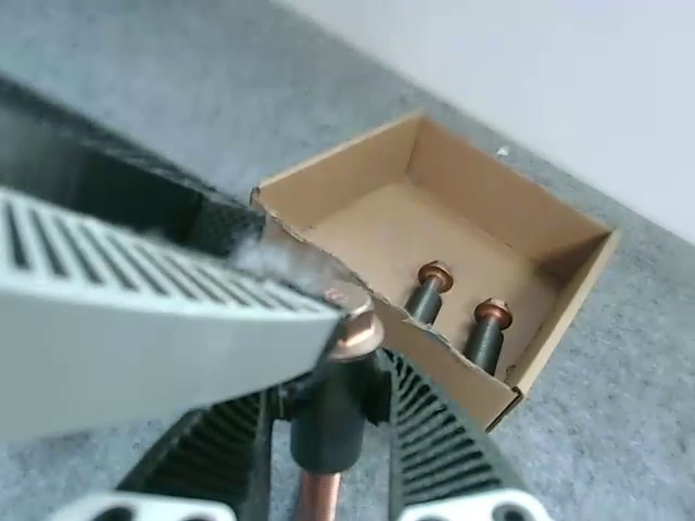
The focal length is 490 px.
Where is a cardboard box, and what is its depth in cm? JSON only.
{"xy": [402, 198], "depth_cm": 34.8}
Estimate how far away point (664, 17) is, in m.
0.356
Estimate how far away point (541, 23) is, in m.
0.409
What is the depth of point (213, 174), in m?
0.319
